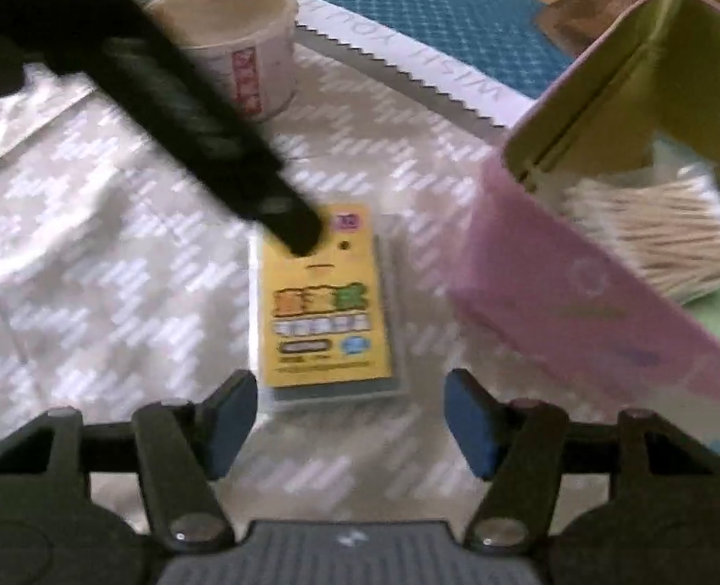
the spot at (58, 425) depth value ... 0.077 meters
the spot at (417, 409) depth value ... 0.170 meters
the spot at (244, 187) depth value ... 0.123 meters
the spot at (696, 27) depth value ... 0.285 meters
the spot at (166, 317) depth value ... 0.183 meters
the spot at (187, 161) depth value ... 0.113 meters
measured depth of the spot at (106, 396) ... 0.164 meters
